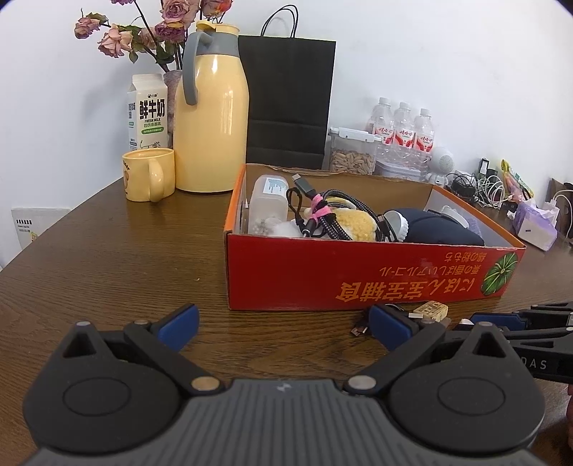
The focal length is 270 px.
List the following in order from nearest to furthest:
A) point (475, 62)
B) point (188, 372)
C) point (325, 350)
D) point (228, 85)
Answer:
point (188, 372), point (325, 350), point (228, 85), point (475, 62)

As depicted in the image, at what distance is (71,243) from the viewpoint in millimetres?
273

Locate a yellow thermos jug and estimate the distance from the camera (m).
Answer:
(211,125), 0.409 m

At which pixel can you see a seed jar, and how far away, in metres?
(353,152), 0.559 metres

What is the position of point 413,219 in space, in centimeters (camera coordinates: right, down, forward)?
(15.2, -2.3, 29.0)

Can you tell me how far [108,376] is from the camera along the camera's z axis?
0.052 metres

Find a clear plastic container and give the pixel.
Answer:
(269, 201)

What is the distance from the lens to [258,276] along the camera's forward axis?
195 mm

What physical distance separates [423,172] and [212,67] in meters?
0.597

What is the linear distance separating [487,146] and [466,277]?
75.2 centimetres

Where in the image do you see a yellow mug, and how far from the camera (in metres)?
(149, 174), 0.361 metres

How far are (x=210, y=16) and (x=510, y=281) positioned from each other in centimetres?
70.3

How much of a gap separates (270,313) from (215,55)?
418 millimetres

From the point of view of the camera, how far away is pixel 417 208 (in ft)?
1.421

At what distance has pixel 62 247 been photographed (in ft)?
0.859

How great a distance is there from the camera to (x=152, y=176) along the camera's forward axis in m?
0.359

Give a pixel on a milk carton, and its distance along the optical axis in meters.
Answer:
(149, 111), 0.454 meters

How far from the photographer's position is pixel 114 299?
20.4 cm

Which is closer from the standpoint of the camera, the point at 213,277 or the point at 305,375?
the point at 305,375

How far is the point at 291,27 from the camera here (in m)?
0.519

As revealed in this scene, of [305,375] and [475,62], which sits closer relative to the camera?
[305,375]

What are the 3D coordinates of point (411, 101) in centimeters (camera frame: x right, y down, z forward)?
(35.4, -38.3, 61.6)

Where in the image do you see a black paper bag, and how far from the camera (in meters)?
[290,100], 0.523 meters
